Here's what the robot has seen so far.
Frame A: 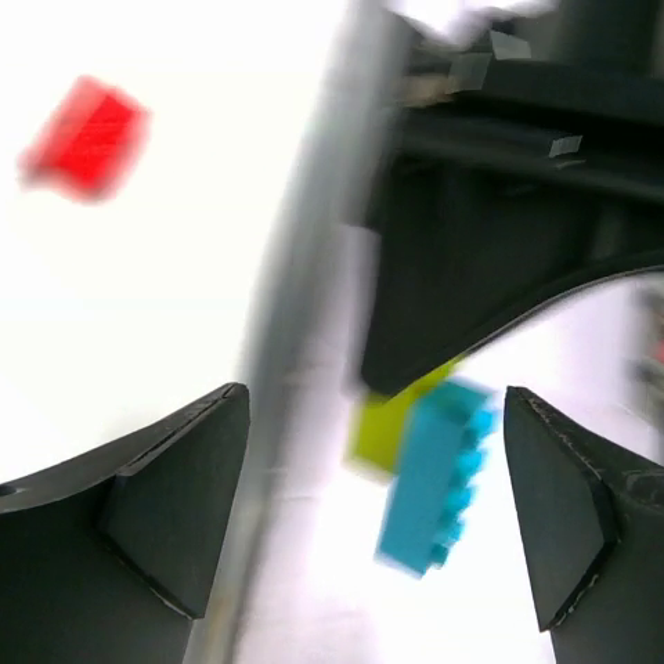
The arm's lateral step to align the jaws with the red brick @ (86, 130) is 15.6 centimeters left.
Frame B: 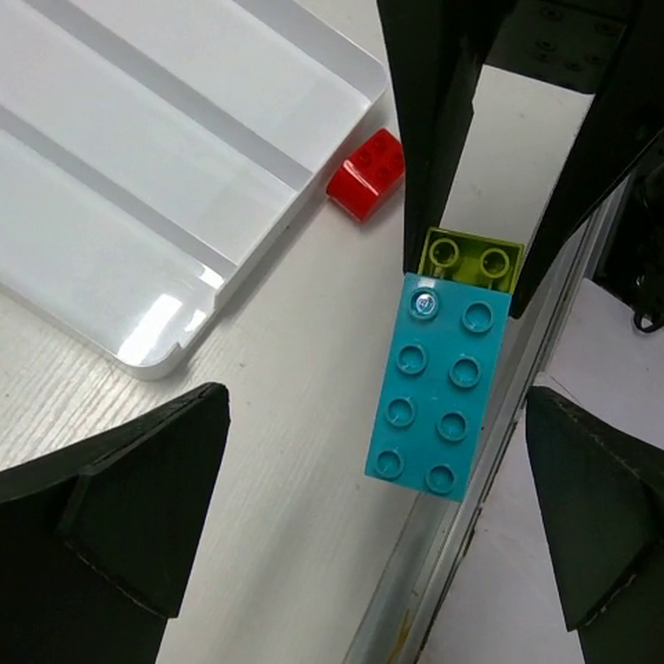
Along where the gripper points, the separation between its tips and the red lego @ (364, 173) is 22.1 centimeters.
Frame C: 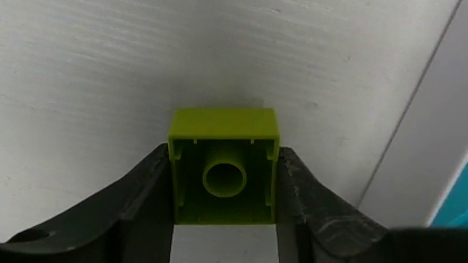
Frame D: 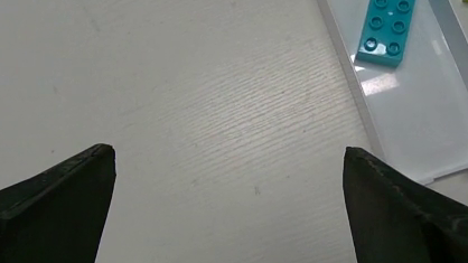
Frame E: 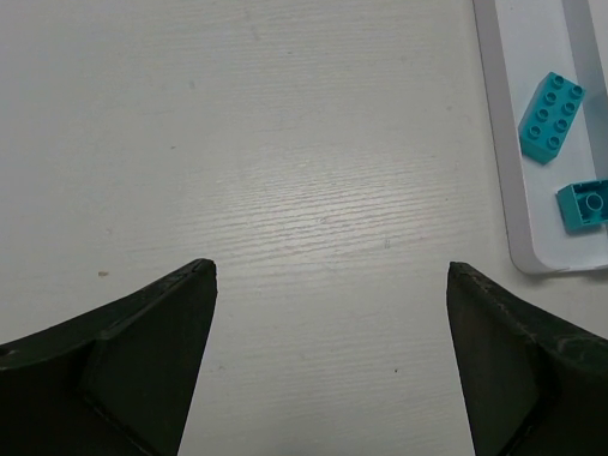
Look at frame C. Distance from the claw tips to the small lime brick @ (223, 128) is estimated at 2.3 centimeters.
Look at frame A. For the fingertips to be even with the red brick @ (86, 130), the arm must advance 17.8 centimeters.
